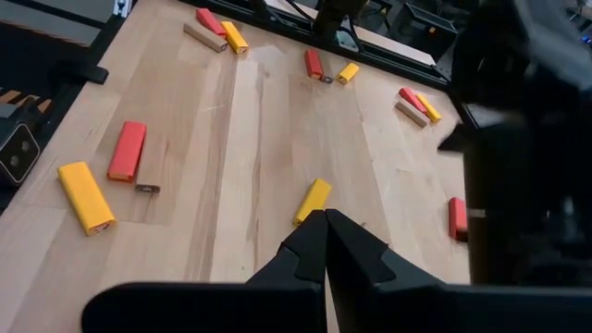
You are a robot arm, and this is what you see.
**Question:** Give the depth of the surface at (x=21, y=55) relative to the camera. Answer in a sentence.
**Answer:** The surface at (x=21, y=55) sits 52.6 inches from the camera.

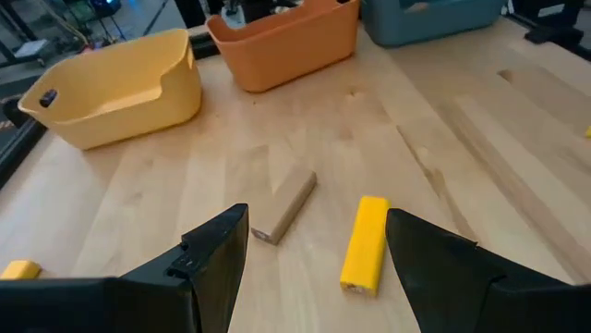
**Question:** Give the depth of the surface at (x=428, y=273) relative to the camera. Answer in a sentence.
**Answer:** The surface at (x=428, y=273) sits 3.1 inches from the camera.

